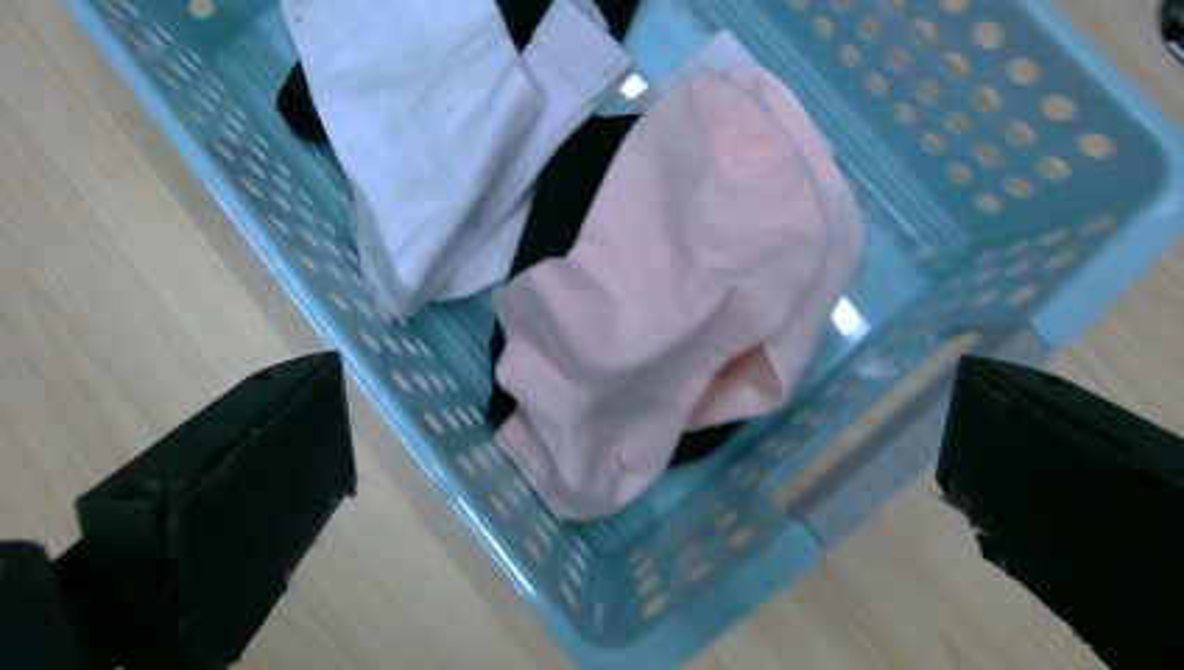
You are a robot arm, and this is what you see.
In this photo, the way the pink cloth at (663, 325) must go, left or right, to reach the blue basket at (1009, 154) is right.
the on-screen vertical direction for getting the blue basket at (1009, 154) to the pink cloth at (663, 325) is down
